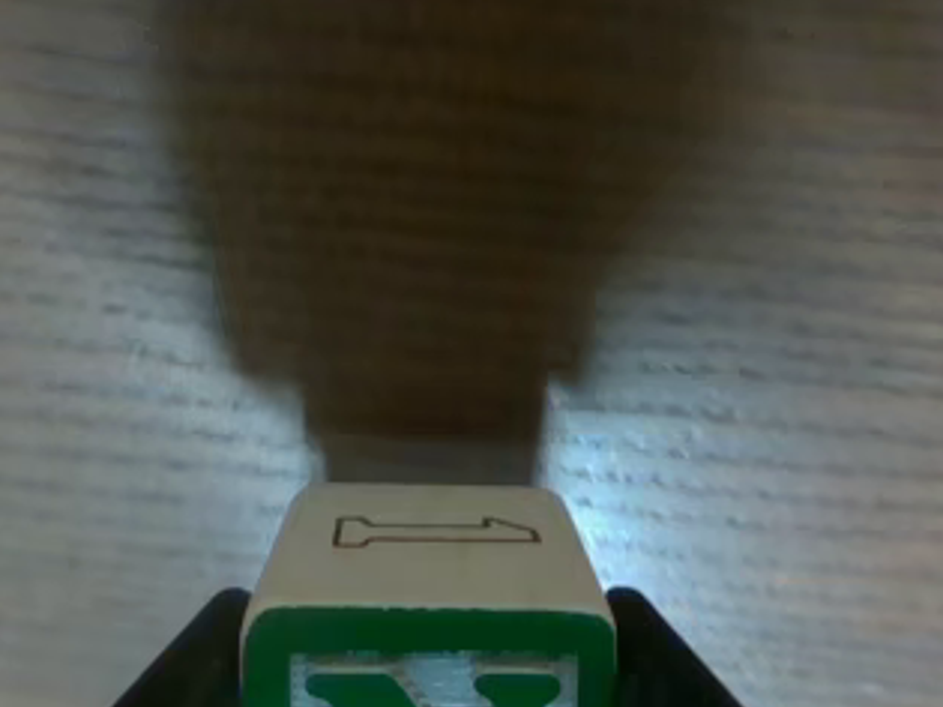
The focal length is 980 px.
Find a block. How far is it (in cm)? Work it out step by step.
Location: (426, 618)
Opposite edges: (243, 662), (615, 662)
Size in the image = 615 − 243 = 372 px
Real size ≈ 2.8 cm
Distance = focal length × real size / size in the image = 980 × 2.8 / 372 = 7.4 cm
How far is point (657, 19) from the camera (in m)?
0.10
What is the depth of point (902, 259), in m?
0.10
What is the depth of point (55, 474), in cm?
11.9
